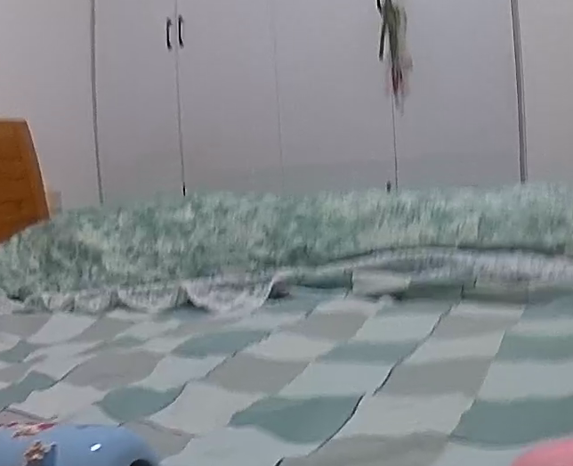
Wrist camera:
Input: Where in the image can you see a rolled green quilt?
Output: column 393, row 237
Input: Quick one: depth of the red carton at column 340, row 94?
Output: I can't spot any red carton.
